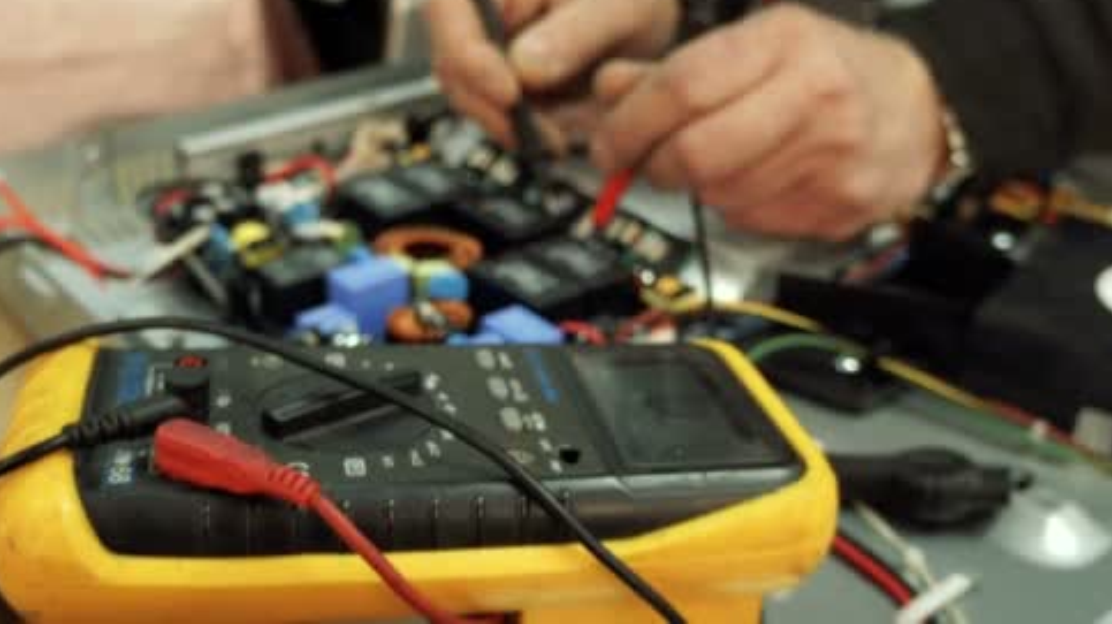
Q: Measure the width of the connector at (926, 486) from the image. In mm, please. Leave out the unit.
A: 21
Q: Identify whichever of the wristwatch at (951, 164) and the connector at (926, 486) lies farther from the camera.
A: wristwatch
Q: Check the length of the connector at (926, 486). In mm, please. Leave out the unit.
A: 53
Q: The electronic component at (558, 279) length in mm? Leave out the unit.
A: 50
